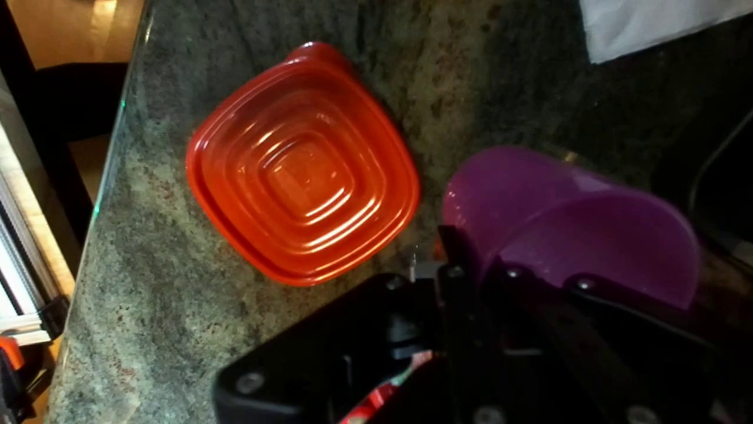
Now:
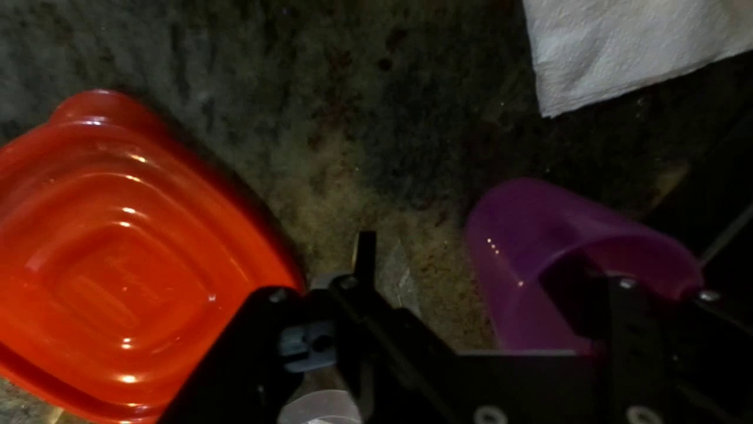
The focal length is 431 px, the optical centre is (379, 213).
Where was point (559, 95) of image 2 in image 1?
[602, 48]
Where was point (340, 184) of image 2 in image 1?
[450, 110]
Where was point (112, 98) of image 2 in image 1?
[323, 48]
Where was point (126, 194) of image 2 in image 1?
[319, 112]
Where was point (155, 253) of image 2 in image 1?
[328, 154]
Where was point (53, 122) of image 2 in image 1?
[288, 61]
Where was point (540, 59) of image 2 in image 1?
[588, 23]
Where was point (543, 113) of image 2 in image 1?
[591, 60]
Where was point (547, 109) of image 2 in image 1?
[594, 58]
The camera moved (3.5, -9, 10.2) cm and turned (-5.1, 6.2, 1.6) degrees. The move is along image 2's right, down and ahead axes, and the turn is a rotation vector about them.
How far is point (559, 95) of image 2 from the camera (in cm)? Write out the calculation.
In image 1: (602, 48)
Lens distortion: small
Without the rotation = (602, 48) rotated by (5.1, -6.2, -1.6) degrees = (548, 6)
Disparity in y = 6 − 95 = -89 px
Pixels from centre = 6 − 213 = -207 px
Depth = (focal length × move down − pixels from centre × move ahead) / disparity = (431 × (-9) − (-207) × 10.2) / (-89) = (-3879 − (-2111.4)) / (-89) = -1767.6 / (-89) = 19.9 cm
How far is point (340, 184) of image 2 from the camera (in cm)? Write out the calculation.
In image 1: (450, 110)
Lens distortion: small
Without the rotation = (450, 110) rotated by (5.1, -6.2, -1.6) degrees = (400, 69)
Disparity in y = 69 − 184 = -115 px
Pixels from centre = 69 − 213 = -144 px
Depth = (focal length × move down − pixels from centre × move ahead) / disparity = (431 × (-9) − (-144) × 10.2) / (-115) = (-3879 − (-1468.8)) / (-115) = -2410.2 / (-115) = 21.0 cm
